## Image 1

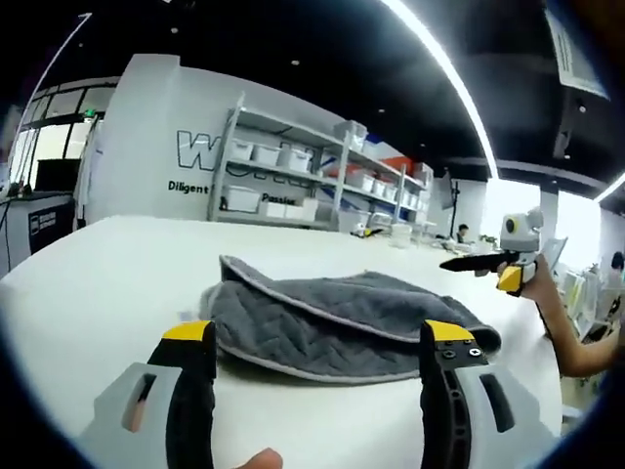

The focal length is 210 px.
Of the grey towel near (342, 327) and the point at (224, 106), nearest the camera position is the grey towel near (342, 327).
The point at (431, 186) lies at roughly 15.4 feet from the camera.
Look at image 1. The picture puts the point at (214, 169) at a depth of 7.5 feet.
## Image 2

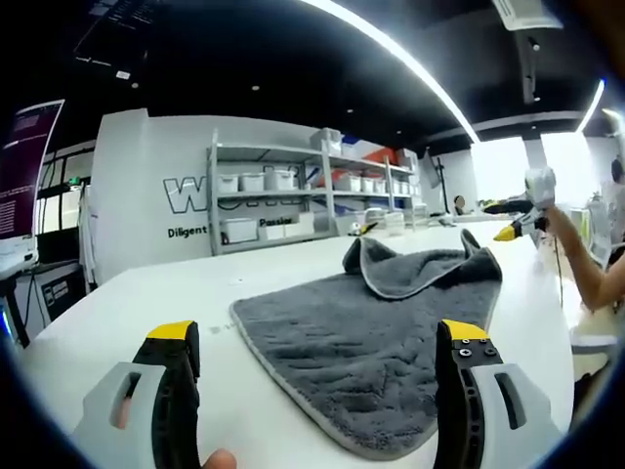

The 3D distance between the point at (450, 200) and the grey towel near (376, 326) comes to 20.6 feet.
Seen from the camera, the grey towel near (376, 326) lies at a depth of 0.7 feet.
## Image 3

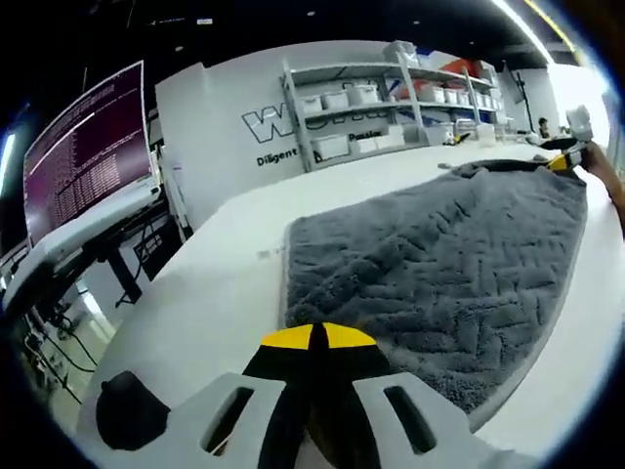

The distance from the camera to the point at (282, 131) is 8.1 feet.
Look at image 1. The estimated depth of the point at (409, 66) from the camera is 5.4 feet.
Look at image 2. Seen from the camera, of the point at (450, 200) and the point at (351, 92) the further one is the point at (450, 200).
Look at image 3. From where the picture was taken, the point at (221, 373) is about 0.3 feet away.
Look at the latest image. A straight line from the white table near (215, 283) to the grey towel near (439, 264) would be 0.8 feet long.
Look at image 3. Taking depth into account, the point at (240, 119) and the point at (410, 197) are 8.8 feet apart.
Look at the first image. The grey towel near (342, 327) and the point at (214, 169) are 8.7 feet apart.
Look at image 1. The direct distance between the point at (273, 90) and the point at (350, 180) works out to 6.1 feet.
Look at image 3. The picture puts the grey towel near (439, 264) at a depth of 0.5 feet.
